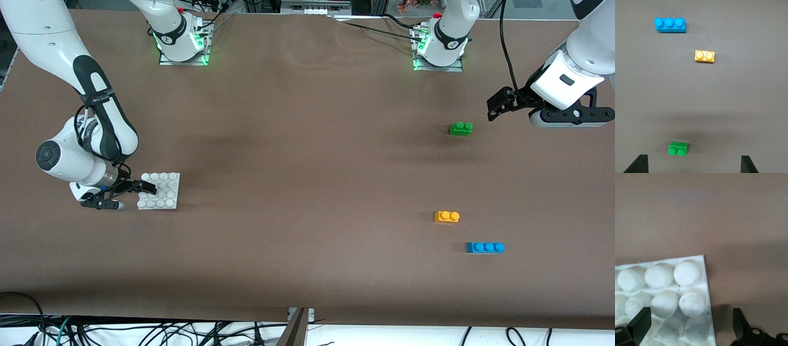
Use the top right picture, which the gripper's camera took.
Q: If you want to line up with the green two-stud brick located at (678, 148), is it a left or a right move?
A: Left.
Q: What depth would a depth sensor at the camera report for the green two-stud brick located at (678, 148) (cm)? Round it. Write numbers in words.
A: Fifty-five centimetres.
